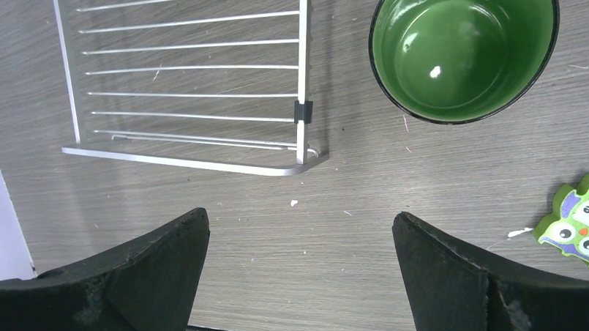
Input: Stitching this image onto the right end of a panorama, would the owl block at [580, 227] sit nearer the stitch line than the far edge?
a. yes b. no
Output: b. no
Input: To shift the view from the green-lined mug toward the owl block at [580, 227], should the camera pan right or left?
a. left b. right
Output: b. right
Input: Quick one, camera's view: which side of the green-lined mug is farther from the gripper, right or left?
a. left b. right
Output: b. right
